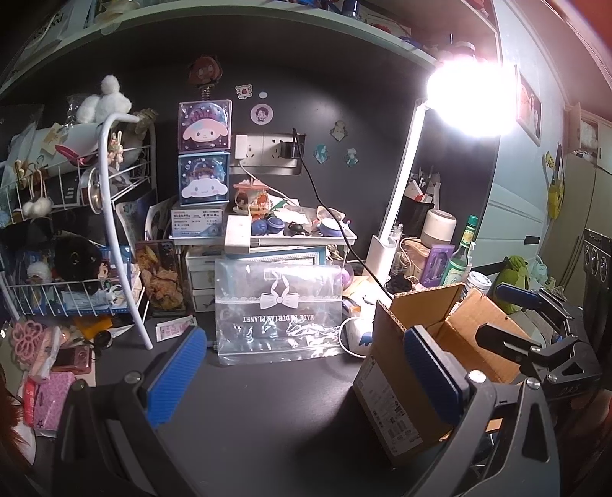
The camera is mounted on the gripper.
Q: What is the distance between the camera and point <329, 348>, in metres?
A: about 0.381 m
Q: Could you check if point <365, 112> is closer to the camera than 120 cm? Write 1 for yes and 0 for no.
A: 1
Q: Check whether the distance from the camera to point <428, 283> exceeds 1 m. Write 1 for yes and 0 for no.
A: 0
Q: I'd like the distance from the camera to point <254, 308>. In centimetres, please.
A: about 36.7 cm
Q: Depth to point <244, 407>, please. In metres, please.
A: about 0.268 m
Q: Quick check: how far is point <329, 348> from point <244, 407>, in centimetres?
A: about 17.6 cm
